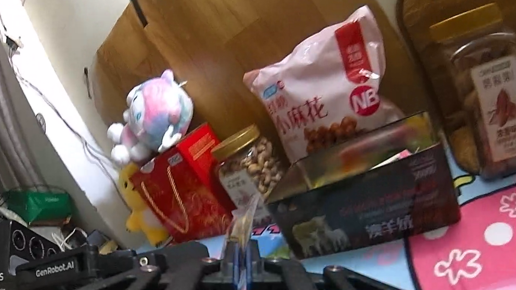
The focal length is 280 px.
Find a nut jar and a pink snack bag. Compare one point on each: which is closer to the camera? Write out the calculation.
Nut jar: pixel (250, 169), depth ≈ 43.0 cm
Pink snack bag: pixel (320, 97), depth ≈ 36.4 cm
Depths: 36.4 < 43.0
Closer to the camera: pink snack bag
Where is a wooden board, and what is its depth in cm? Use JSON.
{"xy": [225, 10], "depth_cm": 41.5}
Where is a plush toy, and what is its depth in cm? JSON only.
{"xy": [157, 117], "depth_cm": 49.0}
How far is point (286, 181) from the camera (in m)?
0.356
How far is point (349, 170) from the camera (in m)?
0.363
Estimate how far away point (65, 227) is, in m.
0.898
